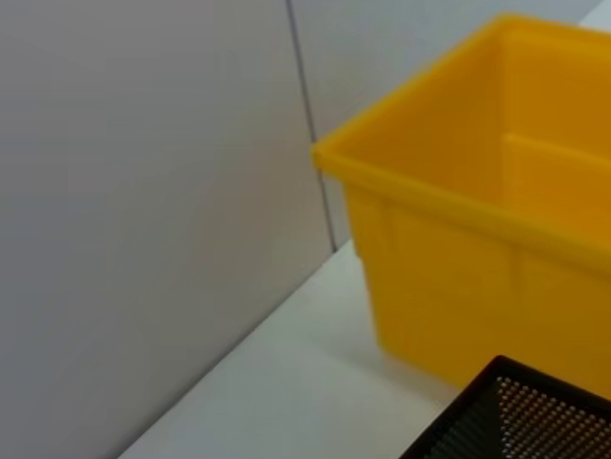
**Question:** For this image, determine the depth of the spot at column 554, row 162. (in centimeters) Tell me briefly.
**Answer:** Approximately 50.9 cm.

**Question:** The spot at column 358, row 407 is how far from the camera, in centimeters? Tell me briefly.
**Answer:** About 46.8 cm.

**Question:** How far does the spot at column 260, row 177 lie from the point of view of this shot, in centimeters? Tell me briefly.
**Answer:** I'd say 50.3 cm.

